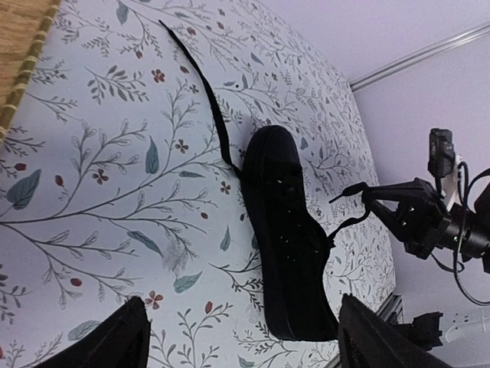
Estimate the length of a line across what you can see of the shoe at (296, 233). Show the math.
Actual size: about 7.2 cm
Edge pixels: (257, 241), (323, 228)
Size in the image = sqrt((323 - 257)^2 + (241 - 228)^2) = 67 px
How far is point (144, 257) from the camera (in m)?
0.187
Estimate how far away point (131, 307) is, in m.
0.081
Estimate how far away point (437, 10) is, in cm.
48.5
